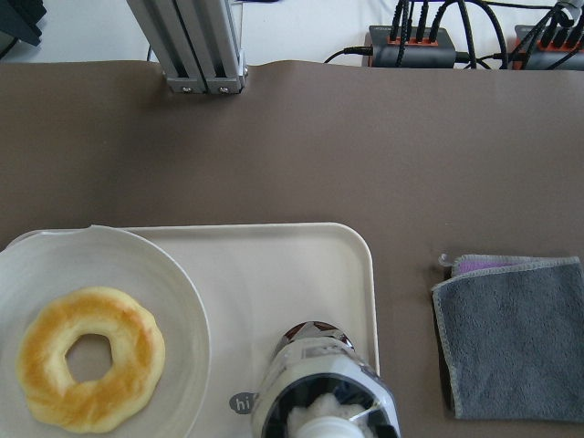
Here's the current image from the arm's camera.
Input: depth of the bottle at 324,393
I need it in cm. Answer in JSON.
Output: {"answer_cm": 19.2}
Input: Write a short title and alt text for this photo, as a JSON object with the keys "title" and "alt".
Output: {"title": "Snack on a Brown Table", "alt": "A golden ring-shaped bread on a white round plate, next to a cream tray and a folded gray cloth on a brown tabletop."}
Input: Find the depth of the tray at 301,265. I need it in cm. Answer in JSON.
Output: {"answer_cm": 35.5}
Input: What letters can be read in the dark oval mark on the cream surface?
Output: The letters "hi"
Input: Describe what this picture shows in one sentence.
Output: Seen from above, a brown table holds a ring-shaped bread on a round white plate, a cream tray and a gray cloth, with a metal post and black cables beyond the table's edge.
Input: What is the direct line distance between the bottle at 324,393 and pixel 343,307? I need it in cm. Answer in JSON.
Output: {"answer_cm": 15.8}
